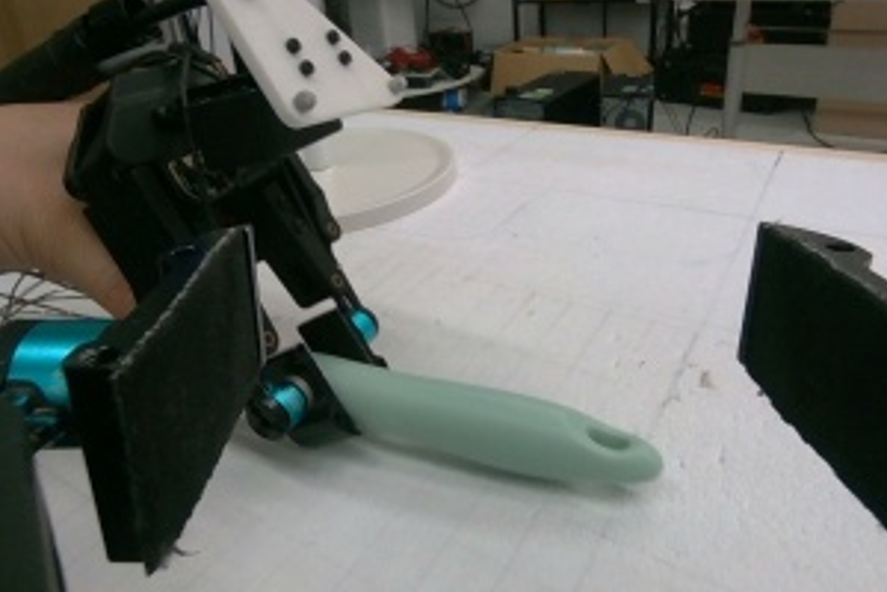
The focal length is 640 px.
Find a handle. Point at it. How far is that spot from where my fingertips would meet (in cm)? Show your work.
Where the fingertips would meet: at (483, 285), depth ~ 11.2 cm
Handle: at (507, 430), depth ~ 20.5 cm
Ahead = object depth - fingertip depth = 20.5 - 11.2 = 9.3 cm
Right of the fingertips ~ 1.5 cm
Down from the fingertips ~ 5.3 cm
Straight-line distance = sqrt(ahead**2 + right**2 + down**2) = sqrt(9.3**2 + 1.5**2 + 5.3**2) = 10.8 cm
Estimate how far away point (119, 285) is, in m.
0.200
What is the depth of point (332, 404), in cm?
21.7
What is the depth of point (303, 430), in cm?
22.5
